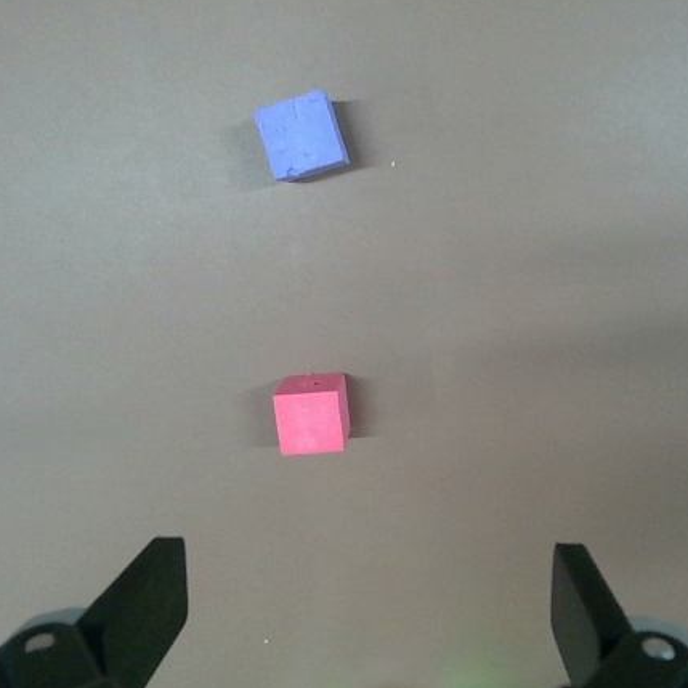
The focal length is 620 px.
Tell me the gap between the fingertips and the small foam-like cube seen at column 299, row 129. Give it in millimeters.
431
How far in the gripper's pointing direction does the red-pink cube seen at column 313, row 420 lie beyond the fingertips? Give it in millimeters.
404
How far must the arm move sideways so the gripper is aligned with the red-pink cube seen at column 313, row 420? Give it in millimeters. Use signs: + is right.
-78
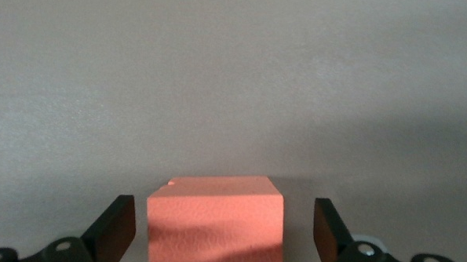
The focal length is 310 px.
Tell me the gap between the fingertips and the block seen at column 216, row 227. Give it in millimeters.
36
